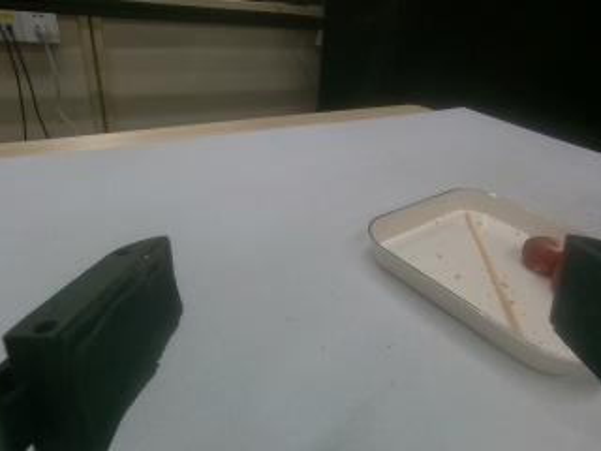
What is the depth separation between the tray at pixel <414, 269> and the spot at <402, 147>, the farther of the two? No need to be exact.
0.24 m.
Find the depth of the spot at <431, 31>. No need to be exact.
1.14 m.
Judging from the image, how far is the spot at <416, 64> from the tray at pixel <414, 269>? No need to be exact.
1.14 m.
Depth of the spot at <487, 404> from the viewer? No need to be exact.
0.18 m.
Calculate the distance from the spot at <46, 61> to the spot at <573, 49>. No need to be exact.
1.35 m.
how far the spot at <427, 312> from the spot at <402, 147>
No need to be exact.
0.29 m.
